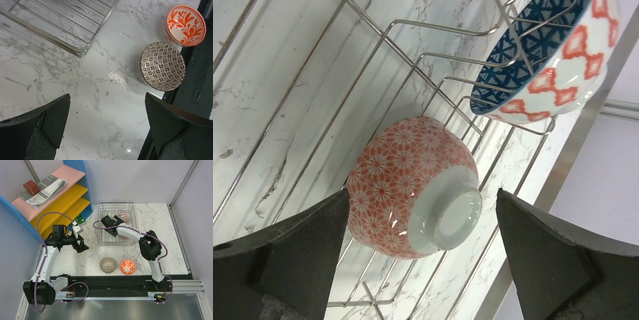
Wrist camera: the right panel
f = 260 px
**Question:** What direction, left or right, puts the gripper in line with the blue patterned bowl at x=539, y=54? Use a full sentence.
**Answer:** Measured against the claw, the blue patterned bowl at x=539, y=54 lies right.

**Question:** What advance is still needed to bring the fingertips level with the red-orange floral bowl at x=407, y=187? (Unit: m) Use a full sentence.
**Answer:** The axial distance from the jaws to the red-orange floral bowl at x=407, y=187 is 0.014 m.

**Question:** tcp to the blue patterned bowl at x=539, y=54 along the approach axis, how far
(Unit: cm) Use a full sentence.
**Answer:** Along the gripper's pointing direction, the blue patterned bowl at x=539, y=54 lies ahead of the fingertips by 13.1 cm.

